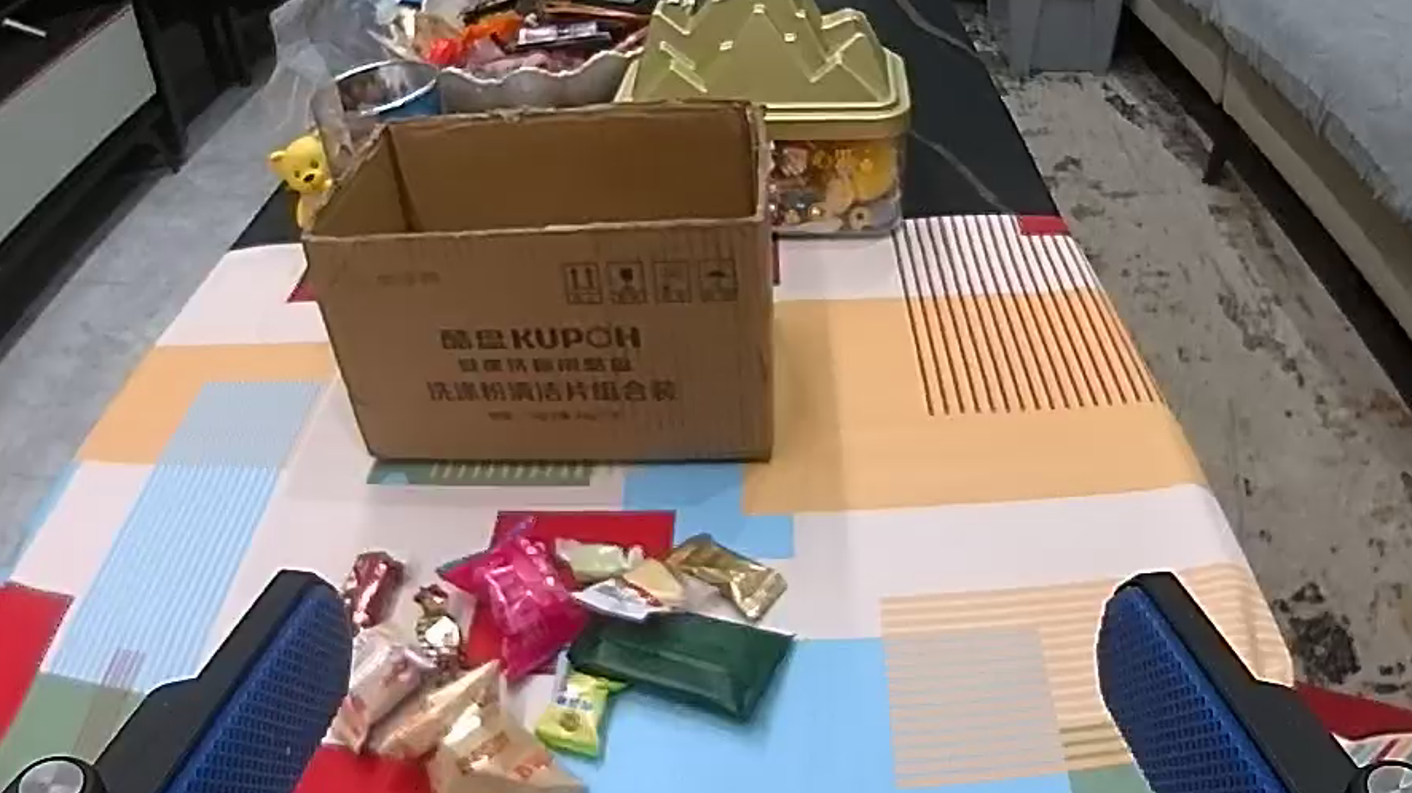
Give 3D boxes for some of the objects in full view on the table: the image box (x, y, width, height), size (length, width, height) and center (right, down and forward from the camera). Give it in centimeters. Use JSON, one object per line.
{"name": "dark green snack packet", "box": [569, 611, 223, 112], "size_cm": [8.6, 4.4, 1.6], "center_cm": [-1.1, 11.9, 43.7]}

